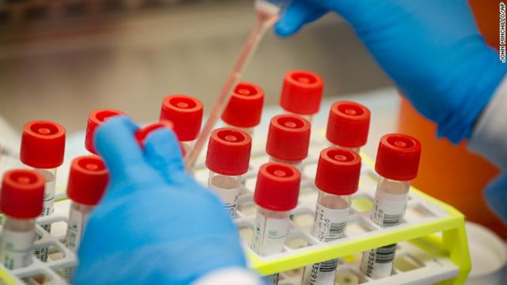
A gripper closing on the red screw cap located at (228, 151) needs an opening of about 1.7cm.
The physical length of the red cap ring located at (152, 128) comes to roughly 1.6cm.
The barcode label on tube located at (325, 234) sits 54.2cm from the camera.
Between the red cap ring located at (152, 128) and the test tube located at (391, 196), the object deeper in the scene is the test tube.
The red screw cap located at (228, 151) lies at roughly 53.4cm from the camera.
